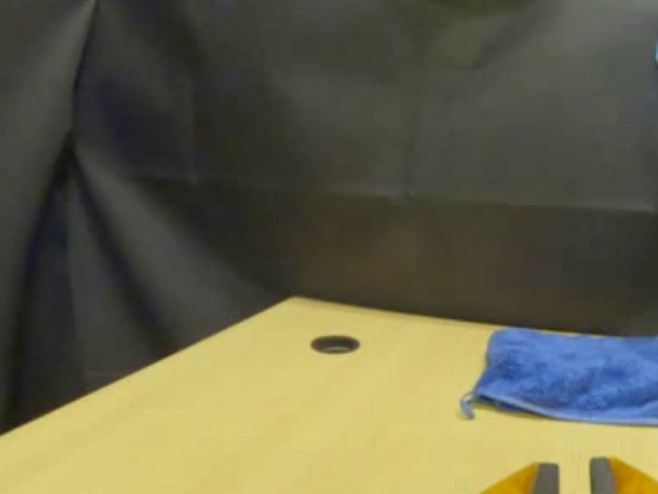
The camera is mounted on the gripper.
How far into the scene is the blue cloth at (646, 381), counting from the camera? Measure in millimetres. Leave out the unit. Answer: 450
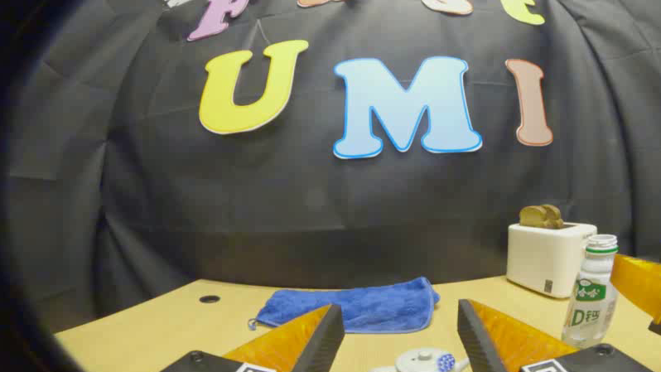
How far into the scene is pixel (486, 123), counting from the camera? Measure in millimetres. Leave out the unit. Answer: 642
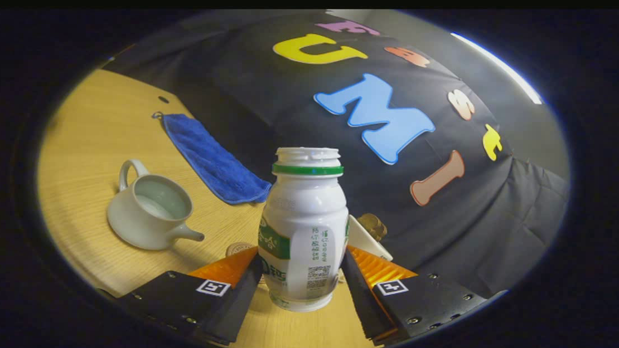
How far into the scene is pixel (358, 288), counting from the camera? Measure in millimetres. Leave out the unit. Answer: 78
